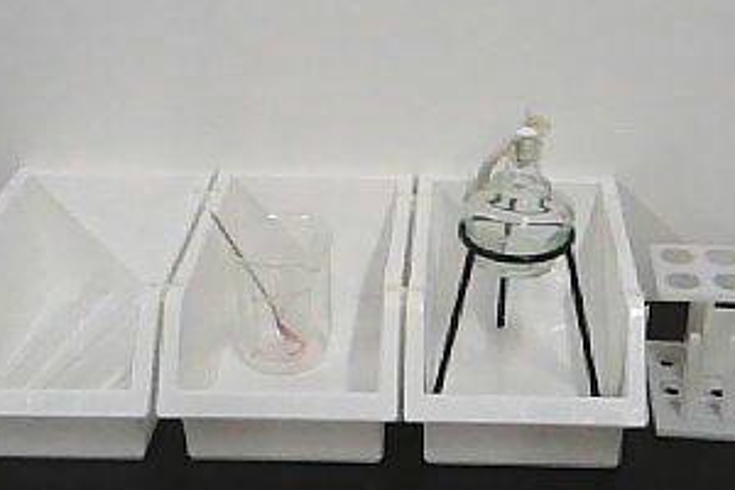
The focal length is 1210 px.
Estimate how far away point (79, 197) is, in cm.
95.2
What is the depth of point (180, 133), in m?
0.939
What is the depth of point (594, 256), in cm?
95.0
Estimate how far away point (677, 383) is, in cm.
86.8
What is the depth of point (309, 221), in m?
0.953
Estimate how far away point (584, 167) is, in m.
0.941
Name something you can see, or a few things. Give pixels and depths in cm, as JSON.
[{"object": "glass alcohol lamp", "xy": [518, 207], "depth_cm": 86.1}, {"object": "black wire tripod stand", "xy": [567, 253], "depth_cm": 95.7}, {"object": "small glass beaker in bin", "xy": [287, 260], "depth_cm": 96.3}, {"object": "red stirring rod", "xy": [292, 334], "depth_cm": 92.3}]
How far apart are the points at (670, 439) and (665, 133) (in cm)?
23.4
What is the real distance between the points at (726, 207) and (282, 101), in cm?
35.7
